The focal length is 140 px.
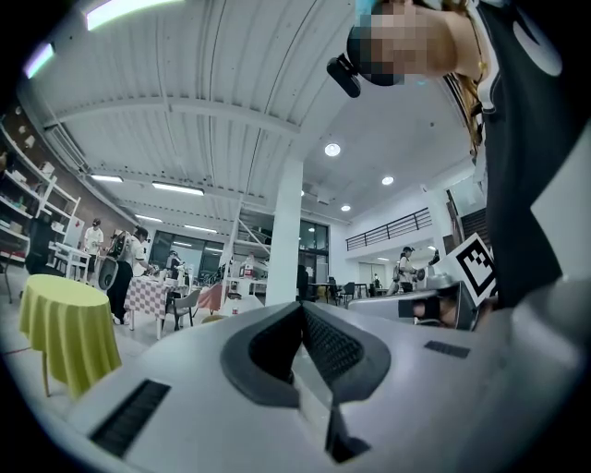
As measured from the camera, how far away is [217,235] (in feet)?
15.90

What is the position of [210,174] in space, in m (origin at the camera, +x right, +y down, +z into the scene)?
(-1.763, -1.209, 2.407)

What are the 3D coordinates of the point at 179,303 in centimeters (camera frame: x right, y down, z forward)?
(-155.1, 91.4, 139.2)

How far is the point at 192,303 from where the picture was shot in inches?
61.96

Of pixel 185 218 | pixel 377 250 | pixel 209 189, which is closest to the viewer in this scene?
pixel 209 189

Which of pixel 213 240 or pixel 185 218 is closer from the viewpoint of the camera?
pixel 185 218

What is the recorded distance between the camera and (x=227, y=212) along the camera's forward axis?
3.91 m

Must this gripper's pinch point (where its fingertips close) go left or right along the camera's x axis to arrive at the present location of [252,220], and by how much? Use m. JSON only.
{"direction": "left", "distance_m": 0.667}

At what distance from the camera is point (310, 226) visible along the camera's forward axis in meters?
7.83

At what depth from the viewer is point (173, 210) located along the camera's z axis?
3.75m

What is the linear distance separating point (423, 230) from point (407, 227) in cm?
73.8

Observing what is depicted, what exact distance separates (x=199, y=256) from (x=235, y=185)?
3.40 meters

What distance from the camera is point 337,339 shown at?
0.213ft

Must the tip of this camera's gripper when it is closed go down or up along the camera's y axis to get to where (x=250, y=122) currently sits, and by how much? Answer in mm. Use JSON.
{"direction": "up", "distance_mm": 1368}

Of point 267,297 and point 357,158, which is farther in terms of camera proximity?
point 357,158

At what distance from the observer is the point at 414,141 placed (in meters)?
3.30

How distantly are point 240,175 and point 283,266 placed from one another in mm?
2098

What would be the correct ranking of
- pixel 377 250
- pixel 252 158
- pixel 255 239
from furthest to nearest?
pixel 377 250 → pixel 252 158 → pixel 255 239

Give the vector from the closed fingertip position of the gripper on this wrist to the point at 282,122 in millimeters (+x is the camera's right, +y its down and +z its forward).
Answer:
(-200, -1428, 1327)

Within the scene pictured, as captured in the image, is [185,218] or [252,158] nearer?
[252,158]

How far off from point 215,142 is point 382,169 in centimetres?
571.6

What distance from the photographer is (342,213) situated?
8.36 meters

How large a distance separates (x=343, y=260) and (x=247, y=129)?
770.7 cm

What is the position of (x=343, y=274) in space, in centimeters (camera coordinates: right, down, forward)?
(266.8, 235.8, 764.7)

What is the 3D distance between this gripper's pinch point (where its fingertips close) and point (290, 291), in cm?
129.6

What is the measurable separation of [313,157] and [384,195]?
4306 mm

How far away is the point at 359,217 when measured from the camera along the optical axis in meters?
8.05
